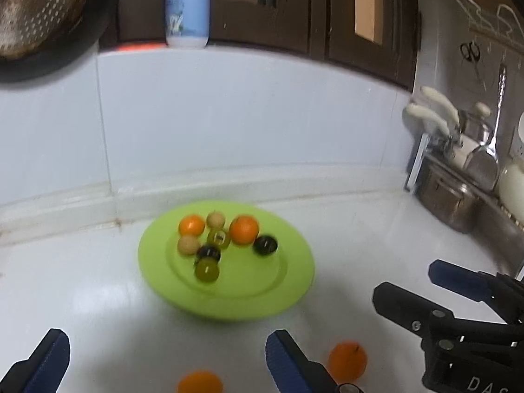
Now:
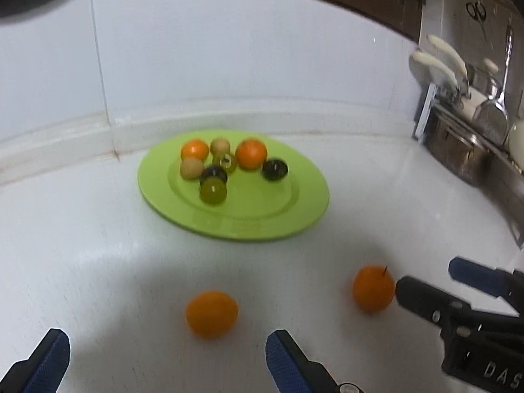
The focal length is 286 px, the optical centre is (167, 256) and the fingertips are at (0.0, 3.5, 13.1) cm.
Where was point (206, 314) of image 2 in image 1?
[194, 391]
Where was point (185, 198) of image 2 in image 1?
[181, 276]
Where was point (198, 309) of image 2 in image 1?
[187, 386]
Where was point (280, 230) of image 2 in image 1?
[268, 307]
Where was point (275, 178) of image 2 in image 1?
[266, 253]
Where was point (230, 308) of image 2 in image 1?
[216, 386]
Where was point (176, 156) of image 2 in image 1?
[174, 231]
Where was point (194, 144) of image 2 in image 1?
[191, 219]
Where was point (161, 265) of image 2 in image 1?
[158, 340]
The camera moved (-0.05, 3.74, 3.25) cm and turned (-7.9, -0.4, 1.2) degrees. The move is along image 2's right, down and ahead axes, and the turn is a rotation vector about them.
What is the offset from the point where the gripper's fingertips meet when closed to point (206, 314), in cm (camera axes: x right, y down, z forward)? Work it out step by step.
Same point in image 1: (194, 391)
Lens distortion: too large to triangulate
Depth ≈ 18.3 cm
Right of the camera = (x − centre x) × depth / focal length = (206 − 167) × 18.3 / 286 = 2.5 cm
Down from the camera = (y − centre y) × depth / focal length = (314 − 256) × 18.3 / 286 = 3.7 cm
Offset = (right, down, depth) − fingertips = (2.5, 3.7, 18.3) − (0.0, 3.5, 13.1) = (2.5, 0.2, 5.2) cm
Is that point where the fingertips would close? no
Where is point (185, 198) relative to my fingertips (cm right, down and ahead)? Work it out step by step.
Same point in image 1: (181, 276)
Lens distortion: small
With the camera's turn undone = (181, 276) rotated by (7.9, 0.4, -1.2) degrees = (183, 236)
Disparity in y = 236 − 198 = 38 px
Pixels from centre = 236 − 256 = -20 px
Depth = (focal length × move down − pixels from centre × move ahead) / disparity = (286 × 3.74 − (-20) × 3.25) / 38 = (1069.64 − (-65)) / 38 = 1134.64 / 38 = 29.9 cm
Right of the camera = (x − centre x) × depth / focal length = (185 − 167) × 29.9 / 286 = 1.9 cm
Down from the camera = (y − centre y) × depth / focal length = (198 − 256) × 29.9 / 286 = -6.1 cm
Offset = (right, down, depth) − fingertips = (1.9, -6.1, 29.9) − (0.0, 3.5, 13.1) = (1.9, -9.6, 16.8) cm
Is that point where the fingertips would close? no
